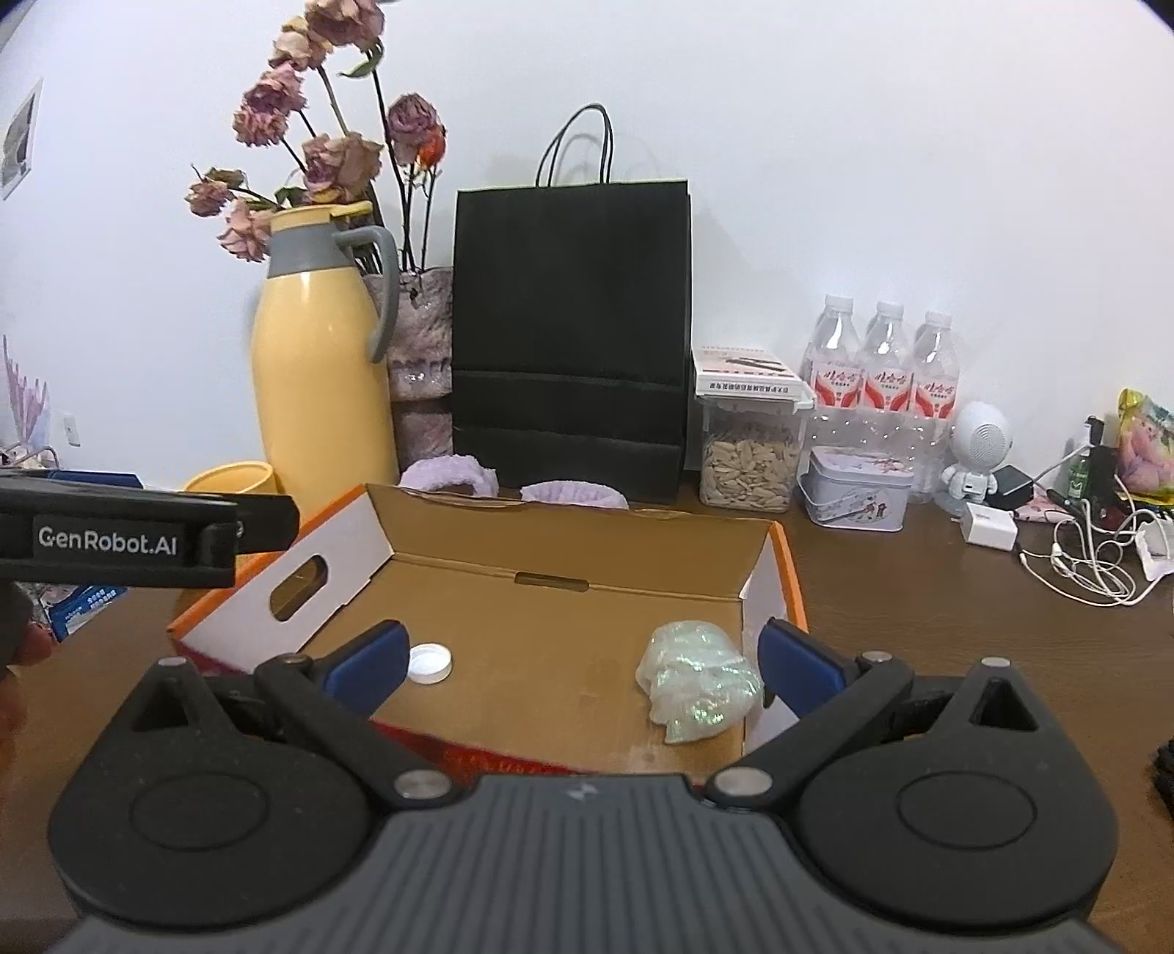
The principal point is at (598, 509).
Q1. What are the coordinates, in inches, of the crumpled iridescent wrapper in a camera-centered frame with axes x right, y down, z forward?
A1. (2.2, 3.7, 10.1)

